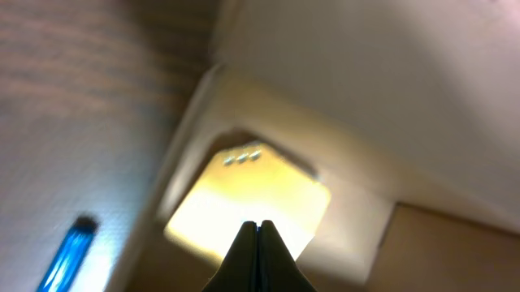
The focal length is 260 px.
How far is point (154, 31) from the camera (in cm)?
16.8
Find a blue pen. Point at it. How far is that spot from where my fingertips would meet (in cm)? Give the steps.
Where the fingertips would meet: at (256, 241), depth ≈ 9.5 cm
Blue pen: at (66, 262), depth ≈ 14.8 cm
Forward = object depth - fingertip depth = 14.8 - 9.5 = 5.3 cm
Right of the fingertips ≈ -10.8 cm
Down from the fingertips ≈ 3.2 cm
Straight-line distance = sqrt(forward^2 + right^2 + down^2) = sqrt(5.3^2 + (-10.8)^2 + 3.2^2) = 12.4 cm
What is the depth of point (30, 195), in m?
0.151
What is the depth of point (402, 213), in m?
0.207
